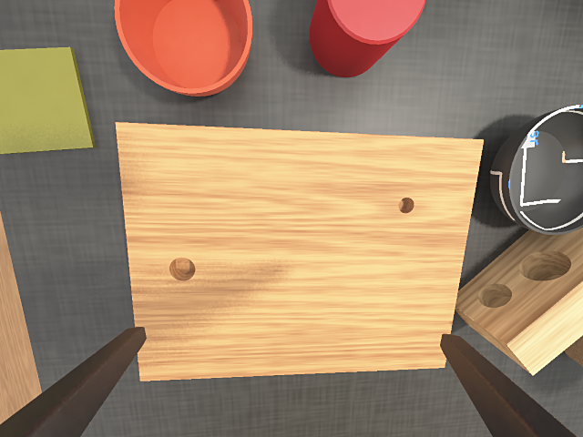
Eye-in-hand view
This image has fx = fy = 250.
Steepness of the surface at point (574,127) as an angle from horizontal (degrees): 62
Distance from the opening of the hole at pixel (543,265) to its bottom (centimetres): 2.5
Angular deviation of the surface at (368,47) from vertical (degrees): 1
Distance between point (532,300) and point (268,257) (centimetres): 16.6
